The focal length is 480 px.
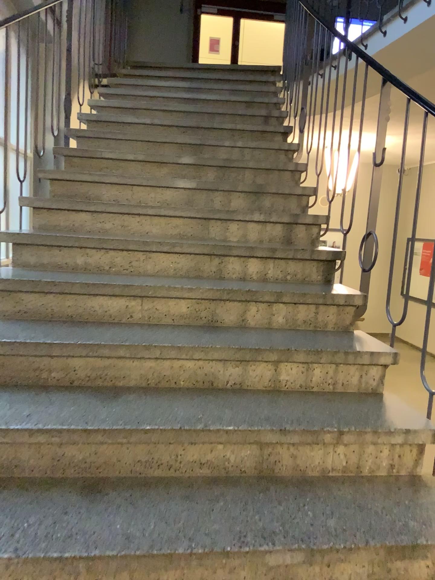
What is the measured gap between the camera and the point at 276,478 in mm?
1471

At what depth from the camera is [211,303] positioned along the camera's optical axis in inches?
79.6

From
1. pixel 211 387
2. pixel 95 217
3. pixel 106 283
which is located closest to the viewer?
pixel 211 387

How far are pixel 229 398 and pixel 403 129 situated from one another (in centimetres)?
120

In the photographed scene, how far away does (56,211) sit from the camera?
260 cm

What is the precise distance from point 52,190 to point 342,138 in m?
1.64

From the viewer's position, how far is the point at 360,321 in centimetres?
207

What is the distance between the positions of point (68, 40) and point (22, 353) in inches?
105

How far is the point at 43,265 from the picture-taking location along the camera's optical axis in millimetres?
2188

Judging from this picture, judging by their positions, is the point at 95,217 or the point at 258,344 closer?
the point at 258,344

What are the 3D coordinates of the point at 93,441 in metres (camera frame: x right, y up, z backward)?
(-0.36, -0.46, -1.39)

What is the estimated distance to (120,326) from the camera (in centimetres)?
193

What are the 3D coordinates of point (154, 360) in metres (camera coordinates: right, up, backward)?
(-0.22, -0.27, -1.71)

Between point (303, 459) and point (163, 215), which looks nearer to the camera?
point (303, 459)

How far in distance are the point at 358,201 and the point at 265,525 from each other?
1.52m

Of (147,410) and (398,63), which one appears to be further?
(398,63)

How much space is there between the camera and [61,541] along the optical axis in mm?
1132

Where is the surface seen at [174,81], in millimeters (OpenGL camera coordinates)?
(-407, 1950, -4645)

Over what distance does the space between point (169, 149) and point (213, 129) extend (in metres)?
0.58

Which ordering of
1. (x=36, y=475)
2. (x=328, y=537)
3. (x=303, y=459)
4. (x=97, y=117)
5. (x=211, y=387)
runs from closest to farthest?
(x=328, y=537), (x=36, y=475), (x=303, y=459), (x=211, y=387), (x=97, y=117)

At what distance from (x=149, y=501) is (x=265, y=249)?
134cm

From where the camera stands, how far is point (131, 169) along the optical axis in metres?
2.93

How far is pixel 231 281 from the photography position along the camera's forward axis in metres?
2.23
